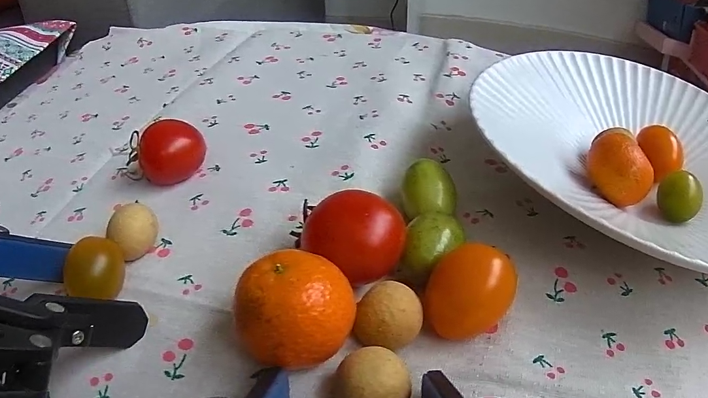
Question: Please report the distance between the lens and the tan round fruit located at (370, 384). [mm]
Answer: 152 millimetres

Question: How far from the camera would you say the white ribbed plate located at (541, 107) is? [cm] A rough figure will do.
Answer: 26 centimetres

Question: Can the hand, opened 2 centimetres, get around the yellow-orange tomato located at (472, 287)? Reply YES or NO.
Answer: NO

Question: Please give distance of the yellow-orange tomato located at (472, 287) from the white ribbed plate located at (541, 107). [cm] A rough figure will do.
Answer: 15 centimetres

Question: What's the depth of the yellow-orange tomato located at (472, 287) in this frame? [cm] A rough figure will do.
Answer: 17 centimetres

